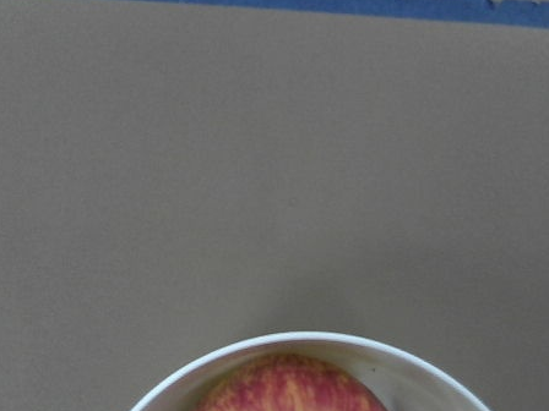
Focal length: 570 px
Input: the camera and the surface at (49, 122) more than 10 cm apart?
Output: Yes
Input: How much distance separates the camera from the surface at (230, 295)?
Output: 19.2 cm
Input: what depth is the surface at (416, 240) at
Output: 19.3 cm
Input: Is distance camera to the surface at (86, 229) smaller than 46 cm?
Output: Yes
